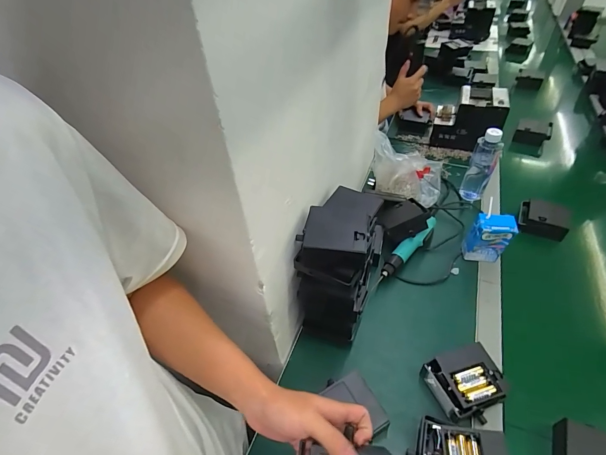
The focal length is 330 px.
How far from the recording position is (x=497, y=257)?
0.699 m

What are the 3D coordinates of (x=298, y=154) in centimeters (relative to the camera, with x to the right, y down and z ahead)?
(-0.6, -8.8, 39.6)

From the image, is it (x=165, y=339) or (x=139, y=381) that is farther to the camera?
(x=165, y=339)

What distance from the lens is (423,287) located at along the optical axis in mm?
674

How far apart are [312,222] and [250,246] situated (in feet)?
0.431

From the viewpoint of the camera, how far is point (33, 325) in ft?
0.632

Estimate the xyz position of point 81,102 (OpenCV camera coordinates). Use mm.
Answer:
(-215, -121, 319)

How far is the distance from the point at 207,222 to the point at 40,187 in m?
0.174

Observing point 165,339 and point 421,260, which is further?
point 421,260

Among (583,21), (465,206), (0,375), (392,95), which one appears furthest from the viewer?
(583,21)

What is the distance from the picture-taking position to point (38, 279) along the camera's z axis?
0.643 feet

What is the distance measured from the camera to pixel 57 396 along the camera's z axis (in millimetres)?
200

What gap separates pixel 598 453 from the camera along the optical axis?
17.27 inches

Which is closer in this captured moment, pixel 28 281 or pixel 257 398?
pixel 28 281

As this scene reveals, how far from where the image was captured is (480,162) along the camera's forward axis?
0.802 m

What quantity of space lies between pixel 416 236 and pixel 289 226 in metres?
0.364

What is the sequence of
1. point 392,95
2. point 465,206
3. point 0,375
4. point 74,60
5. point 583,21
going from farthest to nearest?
point 583,21
point 392,95
point 465,206
point 74,60
point 0,375

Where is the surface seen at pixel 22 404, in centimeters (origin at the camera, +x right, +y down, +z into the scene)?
(-15.6, 9.8, 18.3)

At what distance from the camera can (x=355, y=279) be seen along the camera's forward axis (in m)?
0.459

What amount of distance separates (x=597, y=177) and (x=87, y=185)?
4.429 ft

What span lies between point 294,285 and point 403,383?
0.246 meters

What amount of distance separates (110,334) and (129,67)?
21.6cm

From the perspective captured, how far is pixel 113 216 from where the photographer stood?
0.266 metres
